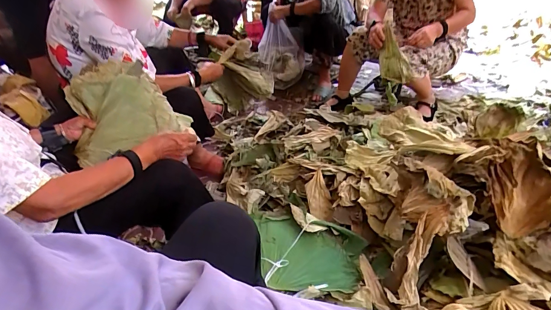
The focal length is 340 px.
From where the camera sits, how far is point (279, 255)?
3.459 feet

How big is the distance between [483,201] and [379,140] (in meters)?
0.48

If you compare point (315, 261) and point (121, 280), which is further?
point (315, 261)

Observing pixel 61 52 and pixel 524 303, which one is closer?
pixel 524 303

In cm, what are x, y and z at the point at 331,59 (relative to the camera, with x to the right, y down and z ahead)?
(33.1, -56.1, 202.1)

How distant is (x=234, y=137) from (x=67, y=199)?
1143mm

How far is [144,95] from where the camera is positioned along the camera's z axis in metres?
0.94

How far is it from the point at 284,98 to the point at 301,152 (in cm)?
69.2

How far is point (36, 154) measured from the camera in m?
0.73

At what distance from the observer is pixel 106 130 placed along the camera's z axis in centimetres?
95.2

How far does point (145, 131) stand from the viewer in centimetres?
89.7

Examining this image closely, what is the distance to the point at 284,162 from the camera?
1314 mm

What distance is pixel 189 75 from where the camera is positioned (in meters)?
1.29

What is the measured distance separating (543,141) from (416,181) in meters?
0.39

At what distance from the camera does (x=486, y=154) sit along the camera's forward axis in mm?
860

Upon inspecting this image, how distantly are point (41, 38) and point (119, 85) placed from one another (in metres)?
0.49

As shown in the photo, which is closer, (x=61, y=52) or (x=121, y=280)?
(x=121, y=280)

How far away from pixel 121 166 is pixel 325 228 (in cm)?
62.7

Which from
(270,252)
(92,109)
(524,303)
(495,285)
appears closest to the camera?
(524,303)

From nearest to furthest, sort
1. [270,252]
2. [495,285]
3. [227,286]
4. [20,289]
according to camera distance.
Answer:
[20,289]
[227,286]
[495,285]
[270,252]

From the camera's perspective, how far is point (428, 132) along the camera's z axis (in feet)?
3.43

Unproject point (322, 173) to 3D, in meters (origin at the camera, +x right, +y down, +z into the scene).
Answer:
(0.166, 0.064, 1.204)

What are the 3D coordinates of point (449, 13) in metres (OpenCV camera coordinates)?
(0.725, -0.591, 1.438)
